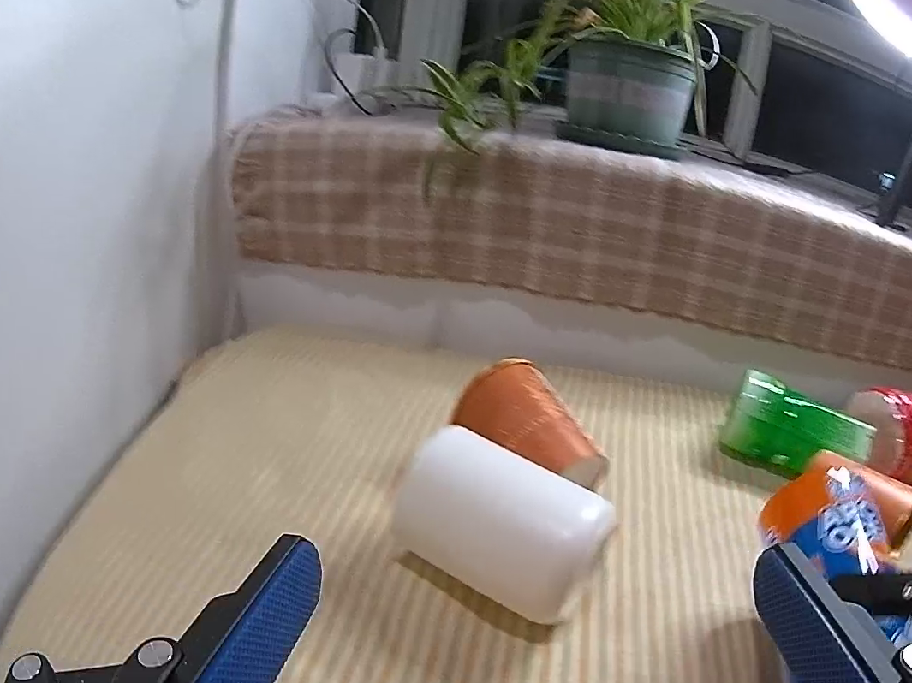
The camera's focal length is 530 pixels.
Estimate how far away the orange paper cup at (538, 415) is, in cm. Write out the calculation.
Real span ≈ 8.4 cm
Edge pixels: (470, 382), (594, 442)
Apparent span = sqrt((594 - 470)^2 + (442 - 382)^2) = 138 px
Distance = focal length * real span / apparent span = 530 * 8.4 / 138 = 32.3 cm
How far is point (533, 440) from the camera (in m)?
0.30
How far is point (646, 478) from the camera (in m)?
0.36
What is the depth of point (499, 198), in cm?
41.9
